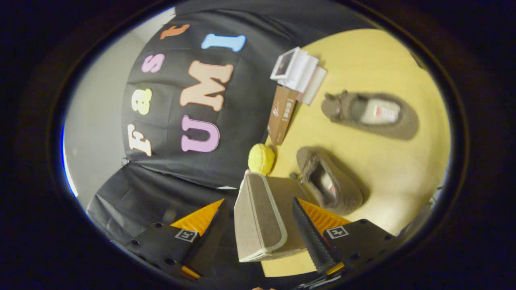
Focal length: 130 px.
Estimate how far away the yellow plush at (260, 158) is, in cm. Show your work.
True size ≈ 12.5 cm
Opposite edges: (249, 155), (273, 162)
Size in pixels = √((273 − 249)² + (162 − 155)²) = 25 px
Depth = focal length × true size ÷ size in pixels = 130 × 12.5 ÷ 25 = 65.0 cm
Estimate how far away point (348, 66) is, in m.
0.250
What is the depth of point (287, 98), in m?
0.477
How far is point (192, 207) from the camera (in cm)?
81.5
